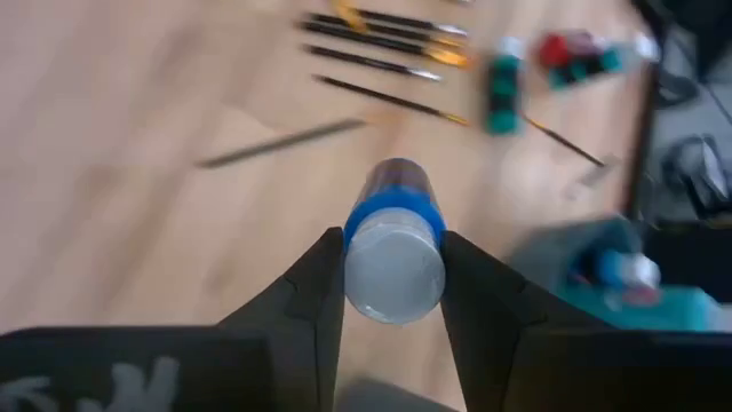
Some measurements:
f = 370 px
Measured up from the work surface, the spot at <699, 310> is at 139 millimeters.
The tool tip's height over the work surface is 180 millimeters.
